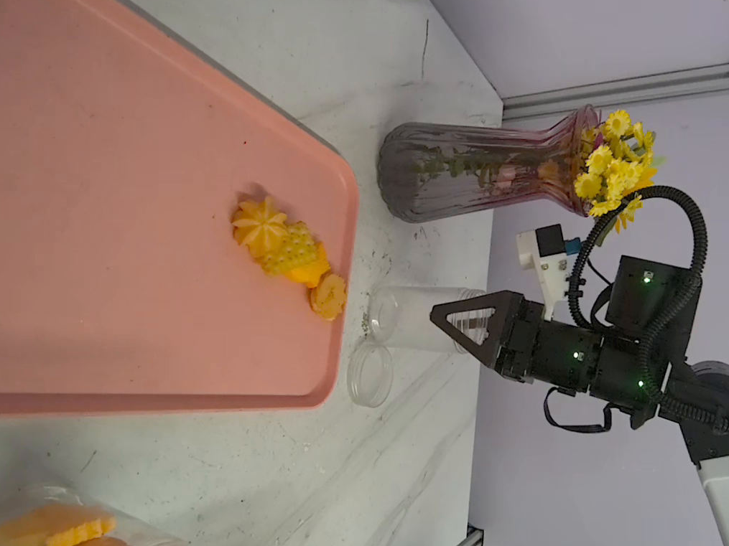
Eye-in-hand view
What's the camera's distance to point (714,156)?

Approximately 69.5 centimeters.

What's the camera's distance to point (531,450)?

Approximately 79.9 centimeters.

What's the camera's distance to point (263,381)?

Approximately 41.0 centimeters.

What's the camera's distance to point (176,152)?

Approximately 35.0 centimeters.

